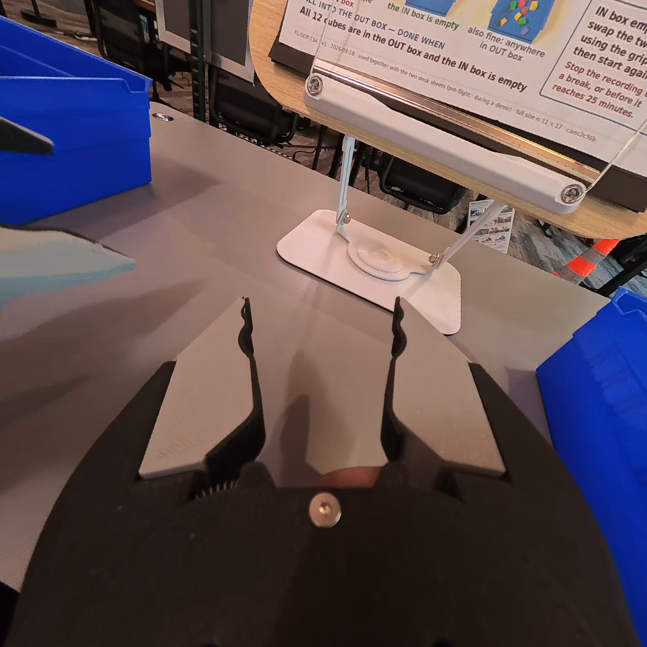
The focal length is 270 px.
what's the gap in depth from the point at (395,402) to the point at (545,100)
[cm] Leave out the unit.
10
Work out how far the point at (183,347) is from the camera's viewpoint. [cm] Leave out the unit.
20
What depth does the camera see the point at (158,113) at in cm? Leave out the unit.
51
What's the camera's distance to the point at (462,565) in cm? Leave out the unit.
4
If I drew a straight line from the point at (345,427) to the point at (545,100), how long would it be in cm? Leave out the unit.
25
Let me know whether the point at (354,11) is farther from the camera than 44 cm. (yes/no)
No
